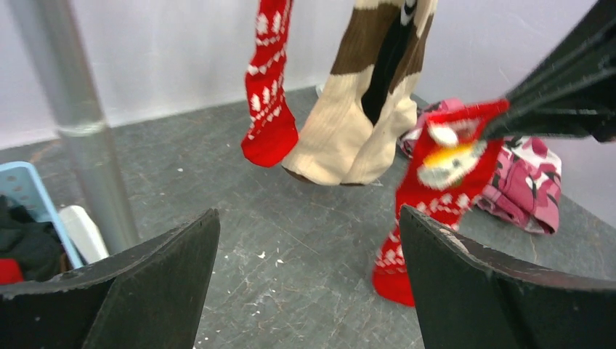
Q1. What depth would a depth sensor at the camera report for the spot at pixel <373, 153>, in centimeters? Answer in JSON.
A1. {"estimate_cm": 40}

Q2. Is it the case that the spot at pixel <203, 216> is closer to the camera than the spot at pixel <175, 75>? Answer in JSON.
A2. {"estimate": true}

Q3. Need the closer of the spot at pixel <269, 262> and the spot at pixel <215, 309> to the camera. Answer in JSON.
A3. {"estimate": "spot at pixel <215, 309>"}

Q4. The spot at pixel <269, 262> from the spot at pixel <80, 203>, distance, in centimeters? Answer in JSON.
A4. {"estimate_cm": 27}

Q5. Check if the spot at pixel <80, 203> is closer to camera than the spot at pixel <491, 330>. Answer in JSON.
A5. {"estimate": false}

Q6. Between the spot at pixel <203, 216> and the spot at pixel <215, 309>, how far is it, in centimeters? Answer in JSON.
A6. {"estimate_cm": 28}

